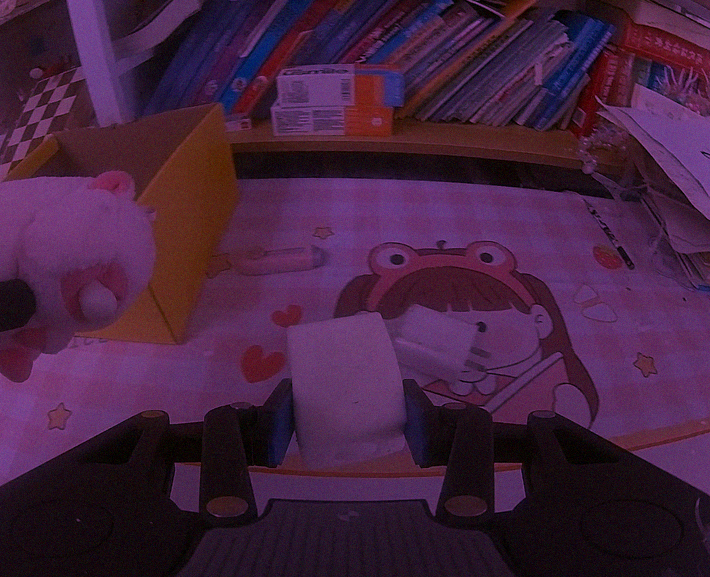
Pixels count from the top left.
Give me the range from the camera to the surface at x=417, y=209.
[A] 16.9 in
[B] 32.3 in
[A] 16.9 in
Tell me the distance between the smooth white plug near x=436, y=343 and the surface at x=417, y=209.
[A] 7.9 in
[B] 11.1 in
[A] 7.9 in
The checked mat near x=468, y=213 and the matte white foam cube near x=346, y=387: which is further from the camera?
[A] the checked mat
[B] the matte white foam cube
[A] the checked mat
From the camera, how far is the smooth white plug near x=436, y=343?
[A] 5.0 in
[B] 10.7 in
[B] 10.7 in
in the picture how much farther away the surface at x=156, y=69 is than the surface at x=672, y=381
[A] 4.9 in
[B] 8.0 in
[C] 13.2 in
[B] 8.0 in
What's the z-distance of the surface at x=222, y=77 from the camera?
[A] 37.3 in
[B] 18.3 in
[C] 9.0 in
[B] 18.3 in
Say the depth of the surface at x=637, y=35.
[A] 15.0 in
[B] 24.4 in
[A] 15.0 in
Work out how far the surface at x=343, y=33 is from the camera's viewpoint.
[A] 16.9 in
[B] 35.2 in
[A] 16.9 in
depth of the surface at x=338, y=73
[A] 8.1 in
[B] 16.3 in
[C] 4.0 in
[B] 16.3 in
